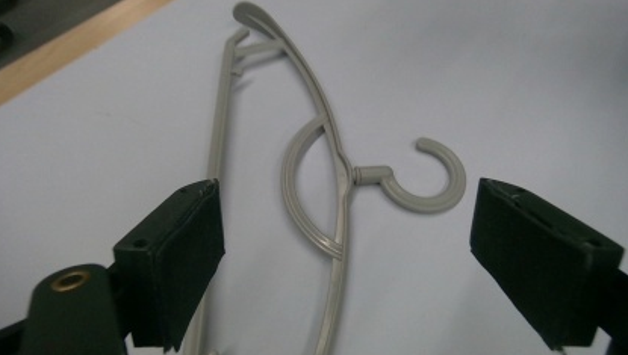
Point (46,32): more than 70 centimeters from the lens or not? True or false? True.
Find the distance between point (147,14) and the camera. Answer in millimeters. About 405 millimeters.
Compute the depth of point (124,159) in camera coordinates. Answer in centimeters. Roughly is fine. Roughly 27 centimeters.
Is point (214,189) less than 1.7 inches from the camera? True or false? False.
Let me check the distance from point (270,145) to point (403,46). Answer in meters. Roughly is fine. It comes to 0.17 meters.
